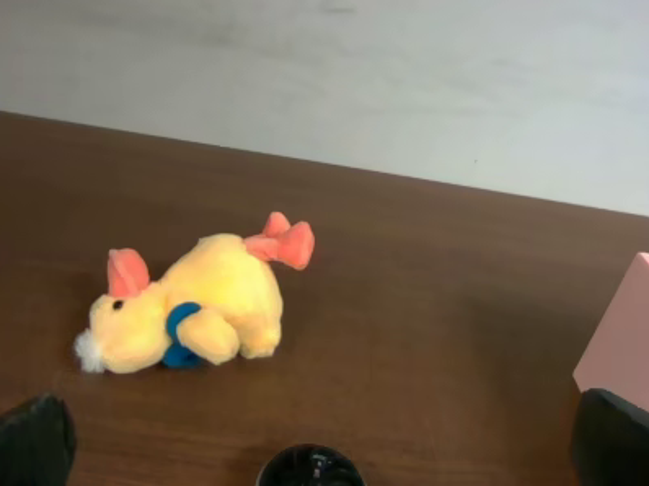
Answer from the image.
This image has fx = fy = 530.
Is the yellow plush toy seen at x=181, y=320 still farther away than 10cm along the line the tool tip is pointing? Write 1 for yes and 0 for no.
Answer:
1
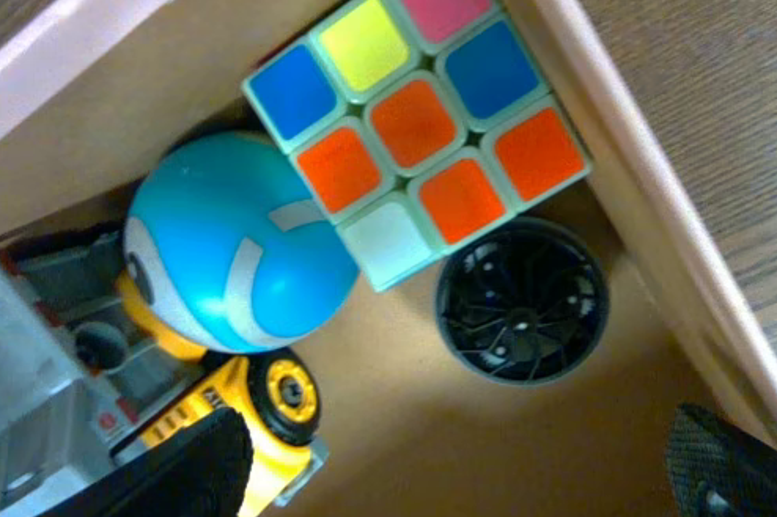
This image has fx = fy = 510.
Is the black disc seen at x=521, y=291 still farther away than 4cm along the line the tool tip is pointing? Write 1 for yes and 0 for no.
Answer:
1
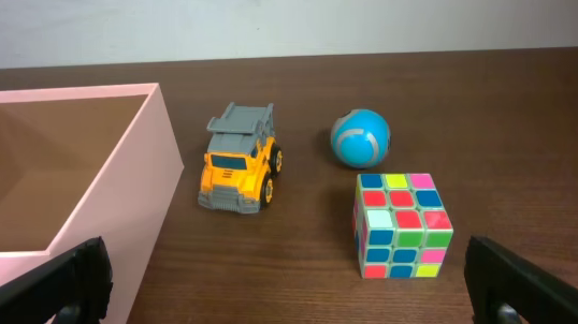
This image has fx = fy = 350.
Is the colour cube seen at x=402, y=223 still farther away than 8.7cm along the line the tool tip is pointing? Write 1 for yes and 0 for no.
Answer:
1
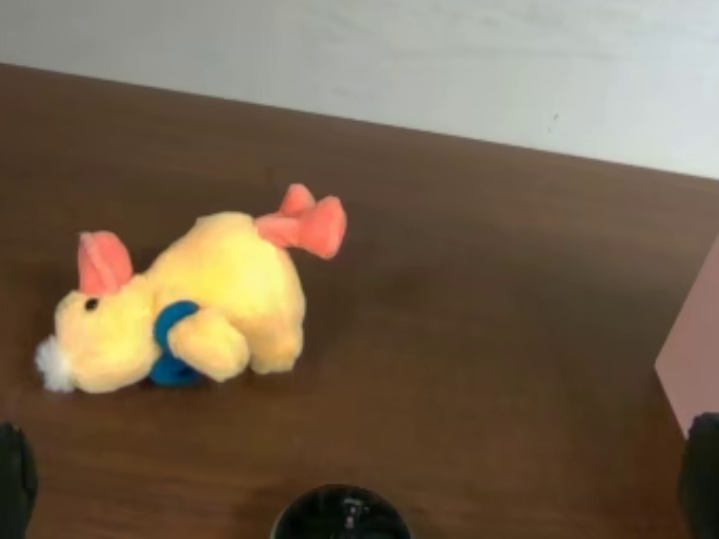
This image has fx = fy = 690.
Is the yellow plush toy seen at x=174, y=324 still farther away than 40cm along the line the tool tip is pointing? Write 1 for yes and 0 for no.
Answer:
0
